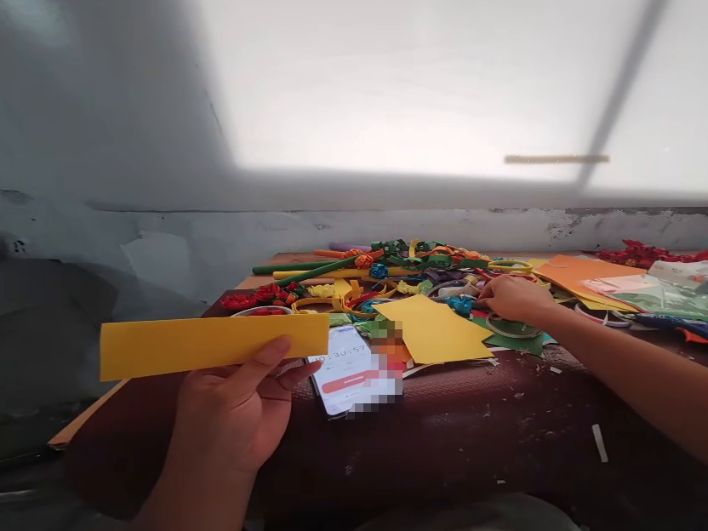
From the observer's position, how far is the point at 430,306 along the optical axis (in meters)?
0.394

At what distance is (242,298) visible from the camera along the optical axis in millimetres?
461

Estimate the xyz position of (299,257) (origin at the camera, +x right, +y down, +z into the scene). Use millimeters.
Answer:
(-130, -24, 734)

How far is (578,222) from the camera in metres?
0.724

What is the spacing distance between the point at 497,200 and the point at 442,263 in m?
0.404

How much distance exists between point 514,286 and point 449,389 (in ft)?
0.618

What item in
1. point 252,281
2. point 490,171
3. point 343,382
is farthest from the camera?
point 490,171

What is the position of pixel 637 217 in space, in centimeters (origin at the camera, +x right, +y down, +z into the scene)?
(91.5, -21.5, 70.1)

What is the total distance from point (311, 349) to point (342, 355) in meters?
0.080

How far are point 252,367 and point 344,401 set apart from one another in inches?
3.73

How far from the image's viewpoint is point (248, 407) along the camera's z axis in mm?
203

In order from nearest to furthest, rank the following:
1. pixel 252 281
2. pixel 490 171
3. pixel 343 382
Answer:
pixel 343 382, pixel 252 281, pixel 490 171

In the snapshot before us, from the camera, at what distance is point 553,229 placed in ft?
2.420

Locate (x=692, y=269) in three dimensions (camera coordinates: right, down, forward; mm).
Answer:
(705, 6, 415)

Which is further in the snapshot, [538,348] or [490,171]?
[490,171]

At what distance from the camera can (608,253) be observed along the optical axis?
625 millimetres

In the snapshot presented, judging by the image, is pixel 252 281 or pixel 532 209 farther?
pixel 532 209

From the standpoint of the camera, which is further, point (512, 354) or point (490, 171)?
point (490, 171)

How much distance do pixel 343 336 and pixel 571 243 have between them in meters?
0.856

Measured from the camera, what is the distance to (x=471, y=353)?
0.292 meters

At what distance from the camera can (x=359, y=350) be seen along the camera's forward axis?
1.043 ft

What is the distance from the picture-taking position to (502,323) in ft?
1.160

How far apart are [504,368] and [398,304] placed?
0.186m
